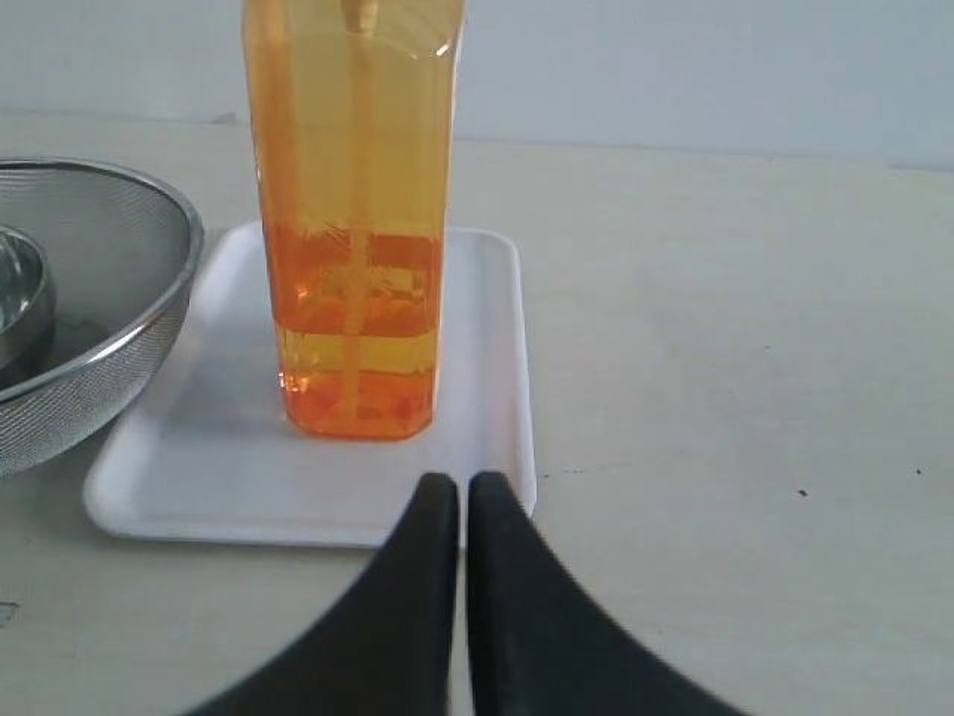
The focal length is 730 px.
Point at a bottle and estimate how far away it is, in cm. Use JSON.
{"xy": [352, 78], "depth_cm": 25.2}
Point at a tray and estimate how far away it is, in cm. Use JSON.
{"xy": [206, 463], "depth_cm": 34.8}
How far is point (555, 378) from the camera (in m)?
0.408
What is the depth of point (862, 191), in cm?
62.3
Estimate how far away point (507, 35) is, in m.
0.607
